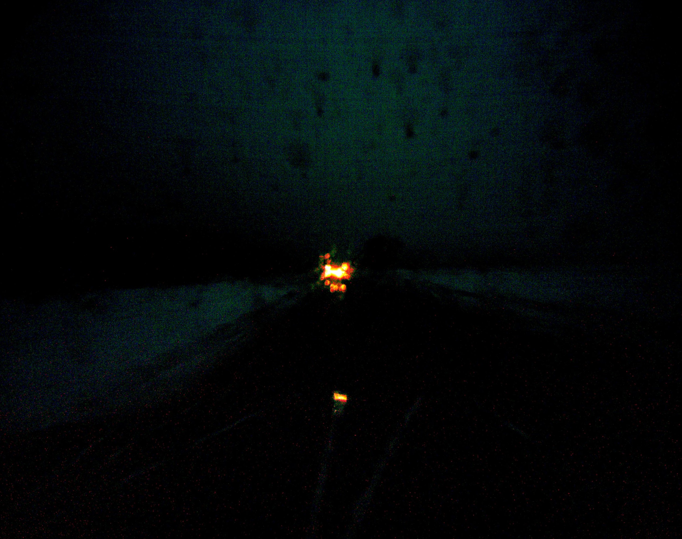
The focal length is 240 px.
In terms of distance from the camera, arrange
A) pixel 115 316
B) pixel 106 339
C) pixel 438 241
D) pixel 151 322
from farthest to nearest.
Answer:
pixel 438 241
pixel 115 316
pixel 151 322
pixel 106 339

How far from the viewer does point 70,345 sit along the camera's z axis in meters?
7.22

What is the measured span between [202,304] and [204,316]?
486 centimetres

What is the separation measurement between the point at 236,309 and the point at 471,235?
40.9 ft

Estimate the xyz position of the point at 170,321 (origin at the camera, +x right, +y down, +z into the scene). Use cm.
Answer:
(-770, 219, 1072)

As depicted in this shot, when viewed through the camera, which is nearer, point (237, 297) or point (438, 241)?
point (438, 241)

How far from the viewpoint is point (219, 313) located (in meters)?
12.7

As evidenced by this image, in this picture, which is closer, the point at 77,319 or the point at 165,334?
the point at 165,334

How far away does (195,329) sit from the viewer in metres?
8.74

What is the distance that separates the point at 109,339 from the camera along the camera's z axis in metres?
7.78

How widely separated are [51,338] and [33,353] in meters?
2.17

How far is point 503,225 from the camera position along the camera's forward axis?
280 inches

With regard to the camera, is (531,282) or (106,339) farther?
(531,282)

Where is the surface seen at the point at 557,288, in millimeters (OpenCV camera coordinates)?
(13150, 1003, 14642)

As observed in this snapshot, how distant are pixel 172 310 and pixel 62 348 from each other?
291 inches

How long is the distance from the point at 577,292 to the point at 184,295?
3158cm

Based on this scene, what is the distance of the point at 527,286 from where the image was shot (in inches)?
670

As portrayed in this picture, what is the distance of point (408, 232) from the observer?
18.8m

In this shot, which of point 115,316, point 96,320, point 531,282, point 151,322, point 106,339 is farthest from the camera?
point 531,282

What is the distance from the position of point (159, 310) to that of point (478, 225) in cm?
1678

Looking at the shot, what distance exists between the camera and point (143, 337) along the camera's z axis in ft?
26.1

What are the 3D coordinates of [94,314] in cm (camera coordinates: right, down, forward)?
(-1421, 240, 1373)

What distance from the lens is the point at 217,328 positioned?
842 cm
